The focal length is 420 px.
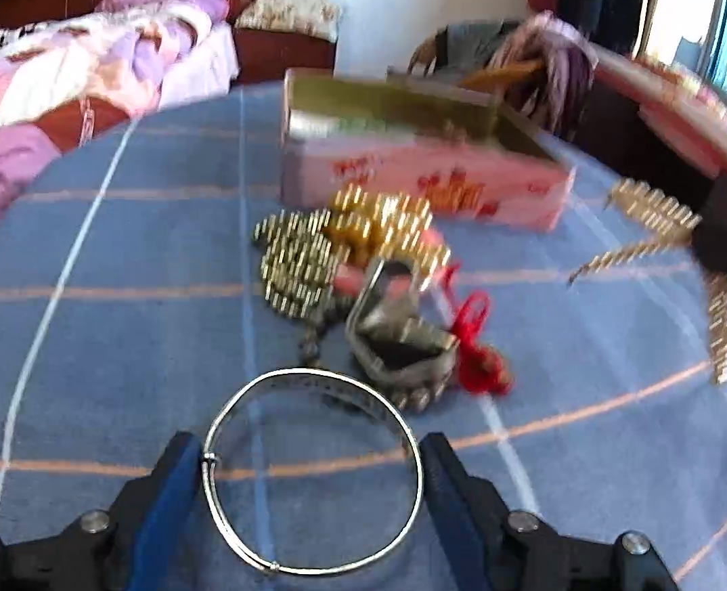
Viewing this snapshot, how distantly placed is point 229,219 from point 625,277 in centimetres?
26.7

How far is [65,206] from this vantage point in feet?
0.651

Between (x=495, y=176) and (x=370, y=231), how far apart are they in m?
0.103

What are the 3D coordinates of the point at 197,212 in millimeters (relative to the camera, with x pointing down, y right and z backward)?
(-49, -92, -220)

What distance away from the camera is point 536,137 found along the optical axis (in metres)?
0.297

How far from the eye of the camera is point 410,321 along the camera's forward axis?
15.0 cm

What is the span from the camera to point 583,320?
21.2cm

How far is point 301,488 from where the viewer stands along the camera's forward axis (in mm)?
119

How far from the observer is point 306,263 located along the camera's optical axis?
0.185 metres

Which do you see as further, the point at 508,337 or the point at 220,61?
the point at 220,61

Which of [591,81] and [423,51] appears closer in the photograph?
[591,81]

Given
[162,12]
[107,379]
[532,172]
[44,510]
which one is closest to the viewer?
[44,510]

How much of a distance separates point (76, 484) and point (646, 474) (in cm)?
22.5

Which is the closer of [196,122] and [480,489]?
[480,489]

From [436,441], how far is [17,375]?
0.154m

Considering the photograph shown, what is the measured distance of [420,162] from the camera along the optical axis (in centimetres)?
23.2

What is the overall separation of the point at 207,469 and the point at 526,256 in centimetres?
21.6

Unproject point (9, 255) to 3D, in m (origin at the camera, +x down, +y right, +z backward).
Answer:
(-0.027, -0.186, -0.162)

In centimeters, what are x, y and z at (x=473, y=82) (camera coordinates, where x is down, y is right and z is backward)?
(-62.0, 33.5, -106.7)

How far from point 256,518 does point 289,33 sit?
7.069 ft

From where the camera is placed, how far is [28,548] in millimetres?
51

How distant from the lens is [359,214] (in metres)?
0.198

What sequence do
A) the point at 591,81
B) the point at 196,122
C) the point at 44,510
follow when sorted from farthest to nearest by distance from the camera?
the point at 591,81, the point at 196,122, the point at 44,510
